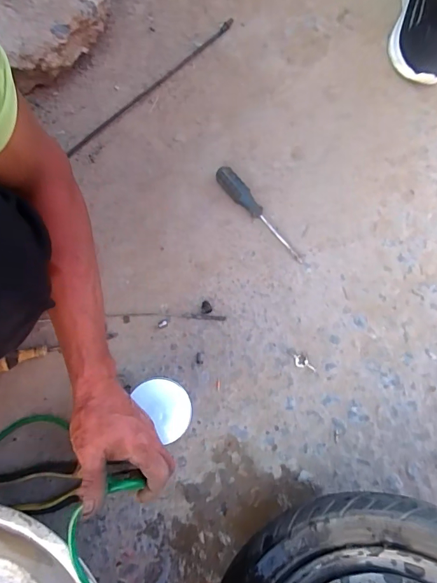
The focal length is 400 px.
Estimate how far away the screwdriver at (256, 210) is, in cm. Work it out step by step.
Opposite edges: (218, 169), (302, 261)
Real size across the view: about 19.4 cm
Apparent size = sqrt((302 - 218)^2 + (261 - 169)^2) = 125 px
Depth = focal length * real size / apparent size = 400 * 19.4 / 125 = 62.1 cm
